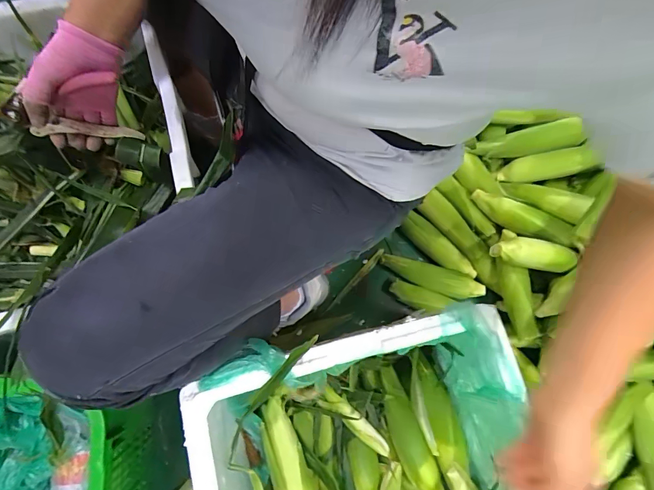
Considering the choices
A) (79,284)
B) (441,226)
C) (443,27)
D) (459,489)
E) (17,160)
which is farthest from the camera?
(441,226)

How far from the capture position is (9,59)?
541mm

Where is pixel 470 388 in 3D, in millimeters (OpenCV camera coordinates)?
(229, 232, 592)

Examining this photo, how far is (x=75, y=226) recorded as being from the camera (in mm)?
519

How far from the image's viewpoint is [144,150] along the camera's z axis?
0.467 m

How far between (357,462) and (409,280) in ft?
1.228

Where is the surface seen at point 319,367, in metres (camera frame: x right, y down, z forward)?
(-0.011, 0.167, 0.488)

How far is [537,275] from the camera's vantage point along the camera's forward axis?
2.730 ft

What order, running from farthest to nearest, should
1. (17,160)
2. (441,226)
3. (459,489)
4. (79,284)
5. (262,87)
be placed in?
(441,226)
(459,489)
(17,160)
(262,87)
(79,284)

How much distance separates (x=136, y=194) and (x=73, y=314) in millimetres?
271

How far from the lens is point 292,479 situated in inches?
22.75

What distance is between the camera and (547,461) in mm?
386

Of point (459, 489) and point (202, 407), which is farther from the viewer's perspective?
point (459, 489)

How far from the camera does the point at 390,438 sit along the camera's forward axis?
2.193 feet

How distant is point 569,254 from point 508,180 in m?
0.201

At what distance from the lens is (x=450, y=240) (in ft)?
2.705

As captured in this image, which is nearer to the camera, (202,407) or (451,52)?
(451,52)

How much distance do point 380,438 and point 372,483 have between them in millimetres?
80

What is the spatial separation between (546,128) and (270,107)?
0.696 m

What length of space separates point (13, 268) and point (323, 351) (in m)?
0.477

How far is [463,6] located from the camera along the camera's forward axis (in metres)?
0.157

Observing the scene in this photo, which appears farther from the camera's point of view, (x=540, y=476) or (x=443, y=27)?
(x=540, y=476)

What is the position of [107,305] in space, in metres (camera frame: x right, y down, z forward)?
(-0.194, 0.054, 0.310)
